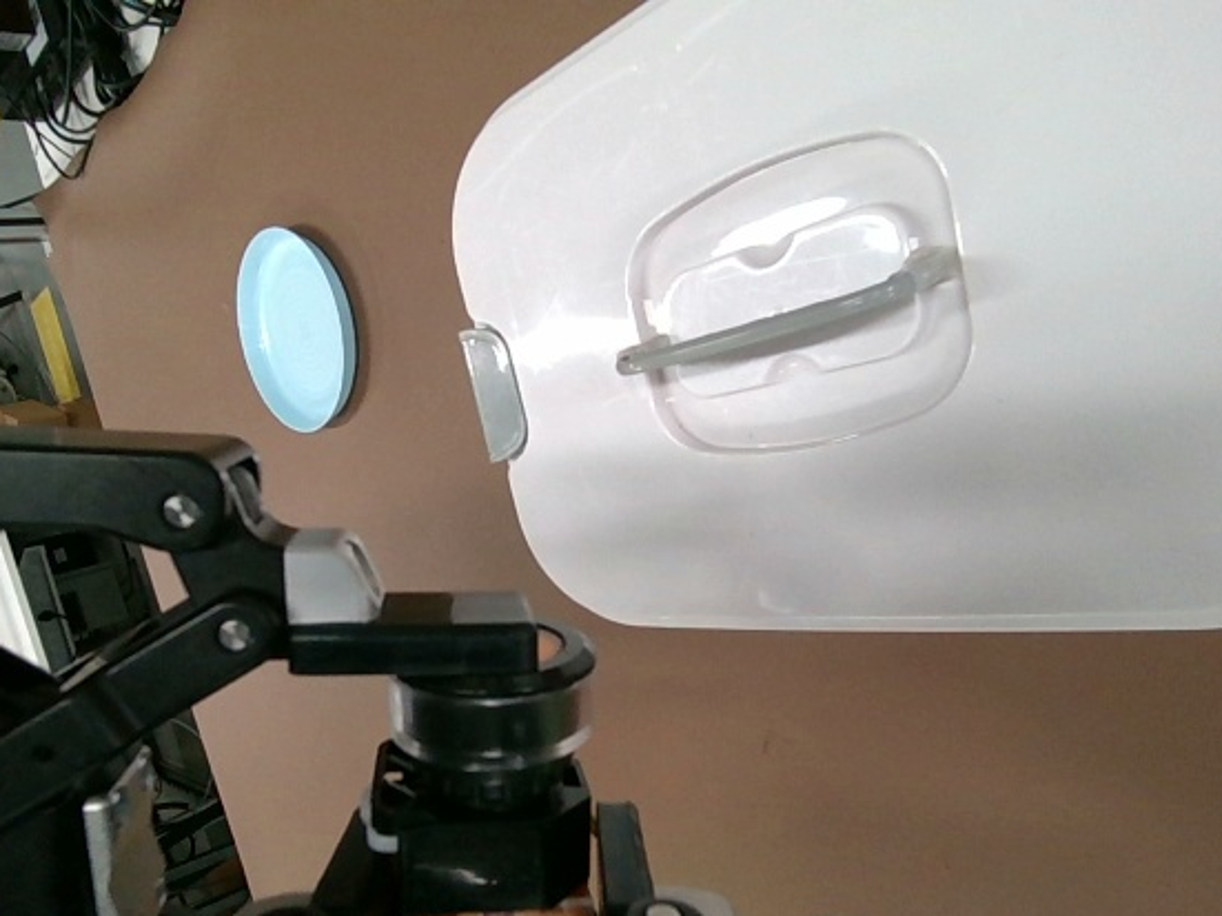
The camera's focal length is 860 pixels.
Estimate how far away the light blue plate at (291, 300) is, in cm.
77.5
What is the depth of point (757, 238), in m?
0.305
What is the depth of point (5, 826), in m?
0.135
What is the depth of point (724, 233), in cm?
31.3
